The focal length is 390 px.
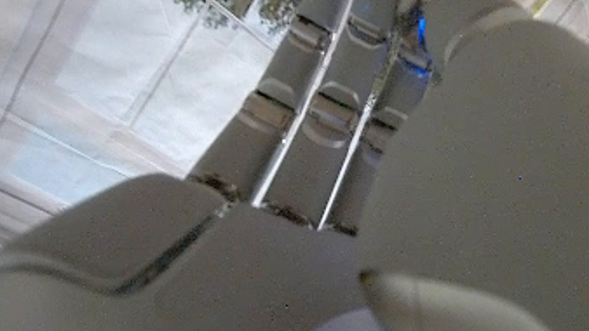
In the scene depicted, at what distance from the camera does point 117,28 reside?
1.361ft

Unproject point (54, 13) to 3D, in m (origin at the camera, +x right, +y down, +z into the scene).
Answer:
(-0.216, -0.134, 0.413)

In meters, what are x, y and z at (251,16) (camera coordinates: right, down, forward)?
(-0.039, -0.138, 0.397)

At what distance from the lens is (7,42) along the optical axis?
1.411ft

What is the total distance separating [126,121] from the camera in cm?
45.7

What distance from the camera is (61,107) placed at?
1.499 feet

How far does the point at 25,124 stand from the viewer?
46.9 cm

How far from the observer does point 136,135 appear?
0.464 m

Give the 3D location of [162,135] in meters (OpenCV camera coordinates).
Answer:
(-0.136, -0.033, 0.462)

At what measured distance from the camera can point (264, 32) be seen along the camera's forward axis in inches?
15.86

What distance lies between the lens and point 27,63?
438mm

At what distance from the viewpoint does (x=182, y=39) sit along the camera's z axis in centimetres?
41.3
